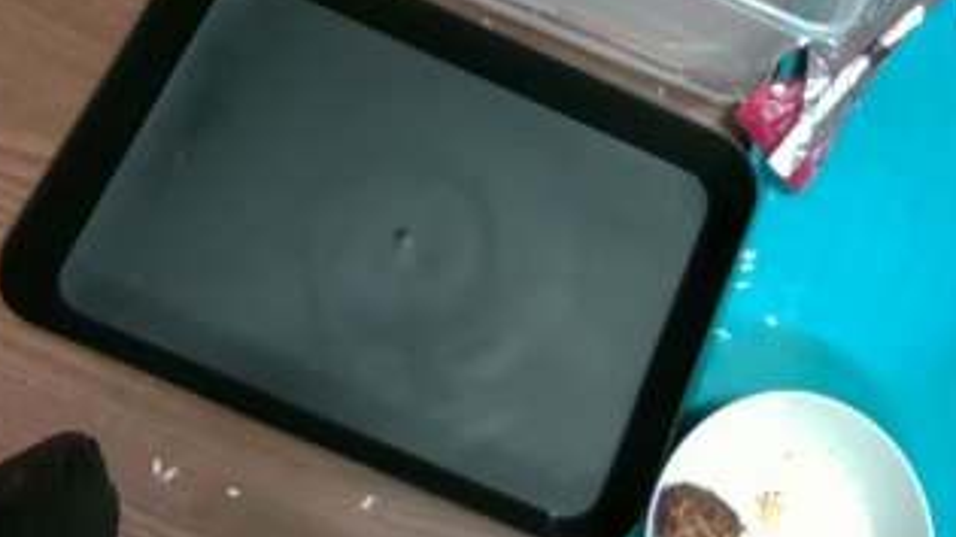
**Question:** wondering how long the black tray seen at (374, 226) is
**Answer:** 11.2 in.

